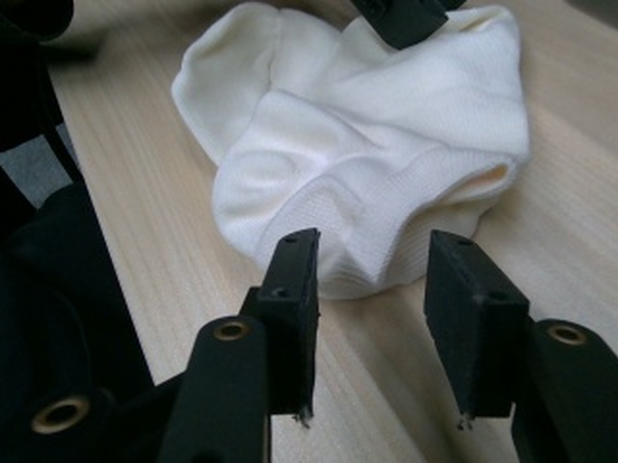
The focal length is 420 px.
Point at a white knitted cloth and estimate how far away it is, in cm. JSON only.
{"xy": [362, 136], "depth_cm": 13.2}
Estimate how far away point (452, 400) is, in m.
0.112
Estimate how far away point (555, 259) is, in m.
0.123
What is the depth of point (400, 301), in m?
0.129
